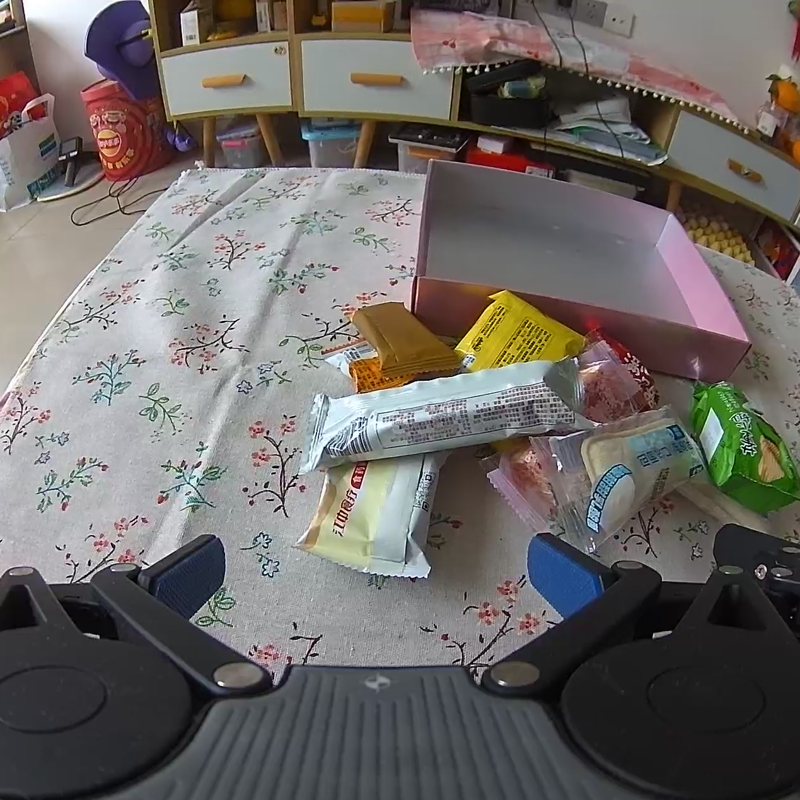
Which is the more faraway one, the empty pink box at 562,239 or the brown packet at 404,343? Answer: The farther one is the empty pink box.
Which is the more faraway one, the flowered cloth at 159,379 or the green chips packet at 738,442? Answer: The farther one is the flowered cloth.
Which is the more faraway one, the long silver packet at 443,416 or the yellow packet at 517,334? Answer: The farther one is the yellow packet.
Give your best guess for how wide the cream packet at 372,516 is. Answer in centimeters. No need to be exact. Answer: Probably around 5cm.
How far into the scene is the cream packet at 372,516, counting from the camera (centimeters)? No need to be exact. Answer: Its depth is about 21cm.
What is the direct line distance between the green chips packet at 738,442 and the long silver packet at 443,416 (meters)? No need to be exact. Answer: Around 0.16m.
